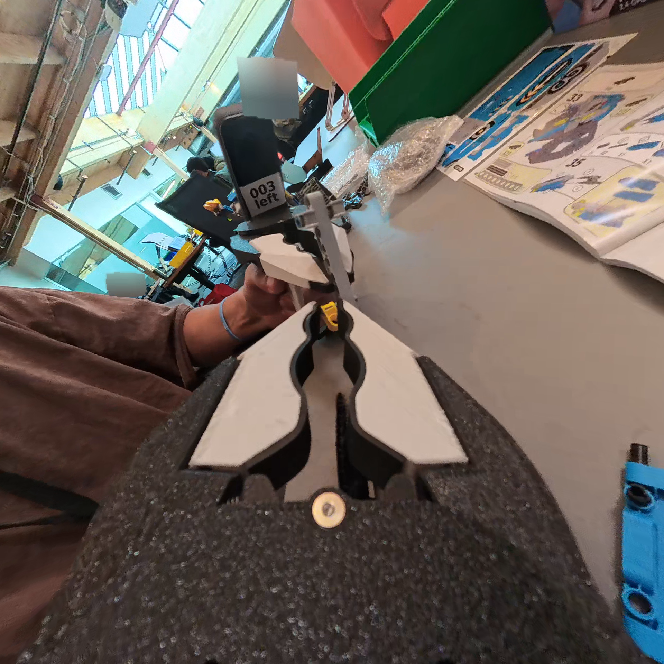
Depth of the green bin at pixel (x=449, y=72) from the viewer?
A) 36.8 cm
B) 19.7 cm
A)
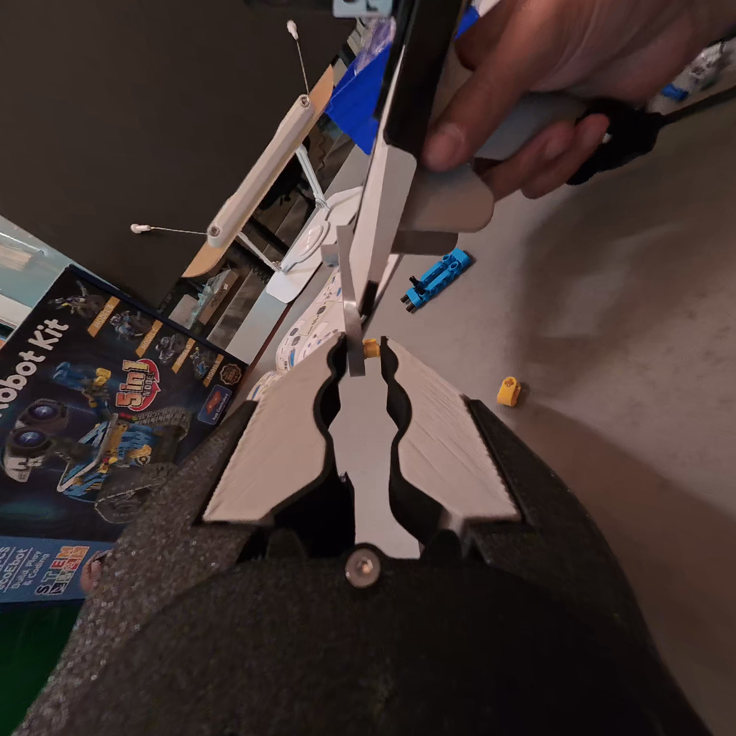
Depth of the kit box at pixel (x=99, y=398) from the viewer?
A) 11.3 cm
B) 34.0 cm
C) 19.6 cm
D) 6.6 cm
B)
